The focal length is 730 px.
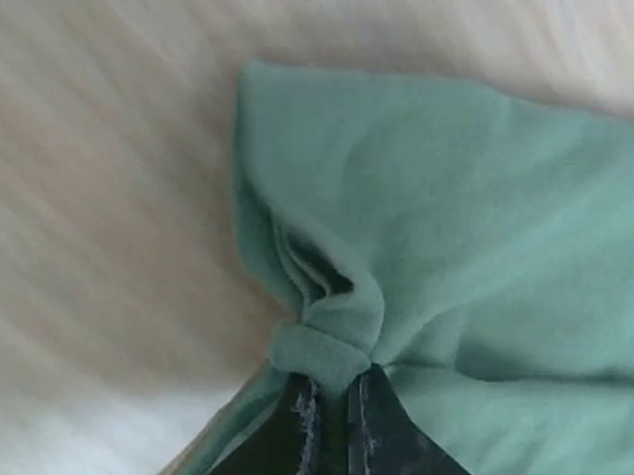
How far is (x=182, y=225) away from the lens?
0.441 feet

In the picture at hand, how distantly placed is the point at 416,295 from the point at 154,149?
6.2cm

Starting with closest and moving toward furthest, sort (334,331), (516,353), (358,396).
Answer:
(358,396), (334,331), (516,353)

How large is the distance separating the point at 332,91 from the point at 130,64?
0.035 m

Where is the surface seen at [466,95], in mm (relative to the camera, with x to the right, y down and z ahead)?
(29, -27, 142)

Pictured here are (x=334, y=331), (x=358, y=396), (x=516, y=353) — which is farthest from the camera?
(x=516, y=353)

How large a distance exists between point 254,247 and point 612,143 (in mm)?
84

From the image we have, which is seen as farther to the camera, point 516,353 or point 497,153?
point 516,353

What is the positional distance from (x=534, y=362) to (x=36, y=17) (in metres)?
0.131

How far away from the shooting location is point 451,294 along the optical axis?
0.518 feet

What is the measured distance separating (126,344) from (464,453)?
0.088m

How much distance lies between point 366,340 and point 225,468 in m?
0.058

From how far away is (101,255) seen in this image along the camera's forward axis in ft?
0.430

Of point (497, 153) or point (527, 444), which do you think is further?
point (527, 444)

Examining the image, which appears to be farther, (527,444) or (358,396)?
(527,444)

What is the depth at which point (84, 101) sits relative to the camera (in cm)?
12.2

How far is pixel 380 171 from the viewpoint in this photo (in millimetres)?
143

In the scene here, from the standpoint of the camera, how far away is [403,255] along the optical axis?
0.495ft

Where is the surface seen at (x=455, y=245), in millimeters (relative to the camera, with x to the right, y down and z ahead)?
(29, 2, 154)

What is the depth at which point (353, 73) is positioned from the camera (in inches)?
5.27

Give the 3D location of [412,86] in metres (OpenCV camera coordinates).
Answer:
(0.018, -0.028, 0.138)

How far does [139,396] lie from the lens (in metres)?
0.143

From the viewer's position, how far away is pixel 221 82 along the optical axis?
129 mm
